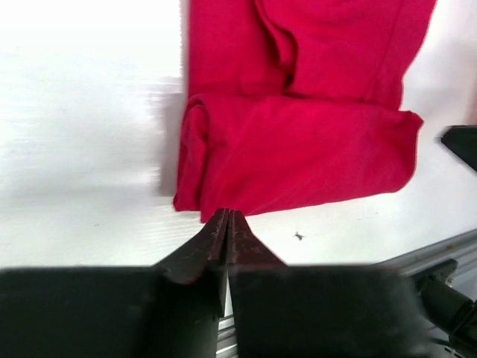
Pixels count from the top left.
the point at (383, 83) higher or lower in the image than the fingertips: higher
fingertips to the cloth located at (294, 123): 0.075 meters
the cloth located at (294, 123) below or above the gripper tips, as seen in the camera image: above
